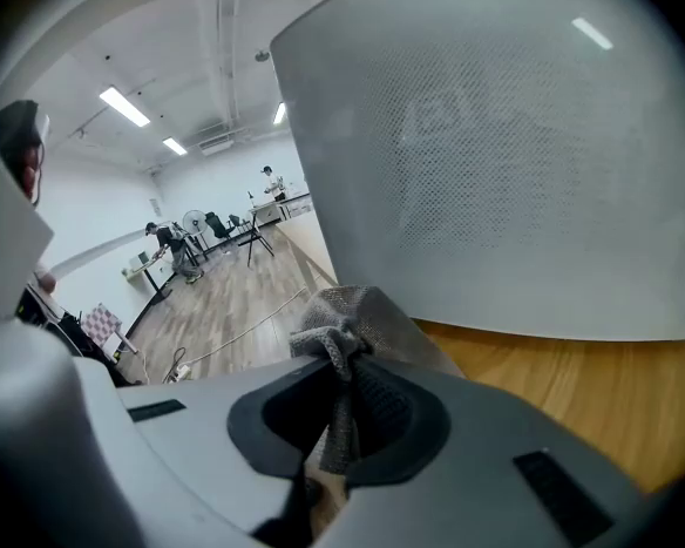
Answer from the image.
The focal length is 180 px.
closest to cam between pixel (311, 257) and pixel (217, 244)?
Pixel (311, 257).
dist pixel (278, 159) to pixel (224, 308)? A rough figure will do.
4.9 m.
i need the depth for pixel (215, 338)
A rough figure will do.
1.4 m.
